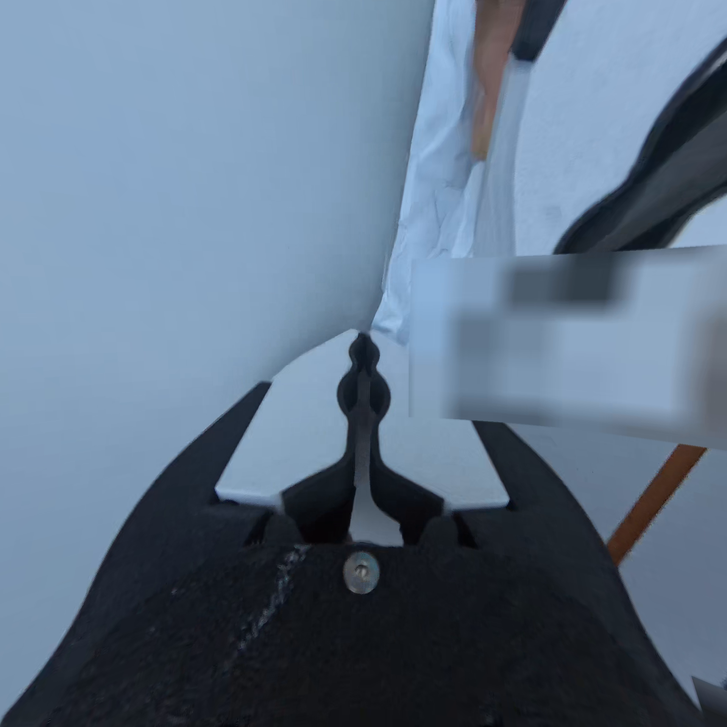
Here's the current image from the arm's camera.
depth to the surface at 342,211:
13 cm
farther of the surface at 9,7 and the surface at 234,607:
the surface at 9,7
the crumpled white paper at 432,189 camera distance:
13 cm
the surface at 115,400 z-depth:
15 cm
